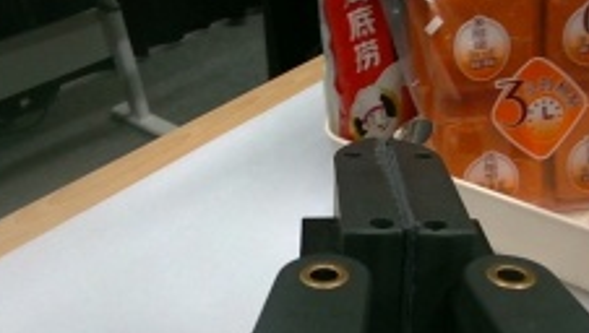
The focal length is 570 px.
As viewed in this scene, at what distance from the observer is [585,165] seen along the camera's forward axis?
338 millimetres

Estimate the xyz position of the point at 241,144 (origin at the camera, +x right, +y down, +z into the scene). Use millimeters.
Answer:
(-44, -18, 486)

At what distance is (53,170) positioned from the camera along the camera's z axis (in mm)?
1789

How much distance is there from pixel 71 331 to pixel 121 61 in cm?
161.7

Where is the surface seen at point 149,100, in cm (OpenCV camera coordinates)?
(-51.5, -23.4, 212.1)

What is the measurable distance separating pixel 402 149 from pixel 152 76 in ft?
7.499

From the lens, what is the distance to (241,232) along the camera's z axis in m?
0.385

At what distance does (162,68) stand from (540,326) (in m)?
2.410

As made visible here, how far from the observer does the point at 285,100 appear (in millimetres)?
566

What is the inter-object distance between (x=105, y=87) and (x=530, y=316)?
2.352 m

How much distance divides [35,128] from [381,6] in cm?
192.3

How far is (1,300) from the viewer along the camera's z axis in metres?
0.353

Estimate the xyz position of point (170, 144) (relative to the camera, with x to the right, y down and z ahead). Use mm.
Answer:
(-107, -18, 511)

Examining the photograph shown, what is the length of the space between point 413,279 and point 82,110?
7.204 ft

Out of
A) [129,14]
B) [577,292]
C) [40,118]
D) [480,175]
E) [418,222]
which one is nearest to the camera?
[418,222]

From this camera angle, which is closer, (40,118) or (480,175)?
(480,175)

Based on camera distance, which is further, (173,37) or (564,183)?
(173,37)

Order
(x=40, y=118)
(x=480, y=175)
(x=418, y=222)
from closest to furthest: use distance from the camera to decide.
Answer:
(x=418, y=222), (x=480, y=175), (x=40, y=118)

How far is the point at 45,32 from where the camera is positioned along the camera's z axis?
68.03 inches

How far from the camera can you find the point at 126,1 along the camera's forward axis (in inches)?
91.69

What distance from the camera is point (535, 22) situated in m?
0.322

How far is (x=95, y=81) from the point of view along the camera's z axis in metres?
2.329

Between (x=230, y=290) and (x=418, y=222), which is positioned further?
(x=230, y=290)
